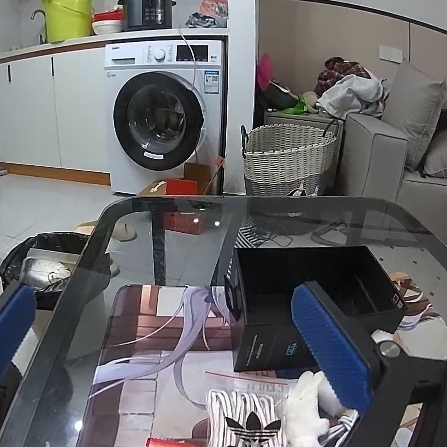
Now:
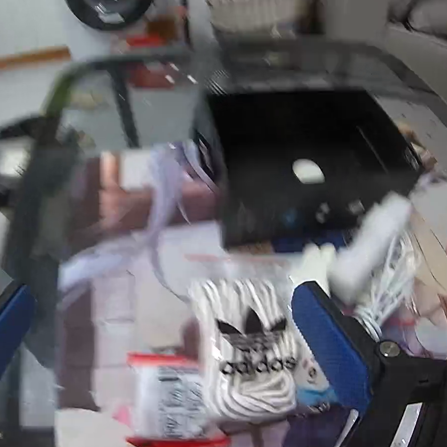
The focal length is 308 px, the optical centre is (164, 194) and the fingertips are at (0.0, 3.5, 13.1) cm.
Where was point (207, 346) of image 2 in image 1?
[214, 437]
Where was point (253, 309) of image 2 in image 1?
[255, 413]
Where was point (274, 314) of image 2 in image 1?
[271, 418]
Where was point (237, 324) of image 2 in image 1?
[241, 422]
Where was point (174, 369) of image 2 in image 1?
out of view
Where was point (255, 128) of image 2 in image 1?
[273, 276]
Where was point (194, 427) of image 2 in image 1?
out of view
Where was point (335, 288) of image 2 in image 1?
[323, 404]
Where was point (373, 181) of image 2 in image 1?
[365, 321]
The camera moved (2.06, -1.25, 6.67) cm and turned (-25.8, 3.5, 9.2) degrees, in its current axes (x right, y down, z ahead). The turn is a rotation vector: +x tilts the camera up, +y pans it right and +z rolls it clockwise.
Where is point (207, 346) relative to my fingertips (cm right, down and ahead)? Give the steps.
Same point in image 1: (214, 437)
Lens distortion: too large to triangulate
Depth by eye ~ 16.1 cm
Right of the camera ~ 2.5 cm
Down from the camera ~ 8.8 cm
Offset = (right, down, depth) - fingertips = (2.5, 8.8, 16.1) - (0.0, 3.5, 13.1) = (2.5, 5.3, 3.0) cm
Between the fingers? no
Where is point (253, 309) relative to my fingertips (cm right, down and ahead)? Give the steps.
Same point in image 1: (255, 413)
Lens distortion: too large to triangulate
Depth by eye ~ 17.9 cm
Right of the camera ~ 5.7 cm
Down from the camera ~ 7.3 cm
Offset = (right, down, depth) - fingertips = (5.7, 7.3, 17.9) - (0.0, 3.5, 13.1) = (5.7, 3.8, 4.8) cm
Between the fingers? no
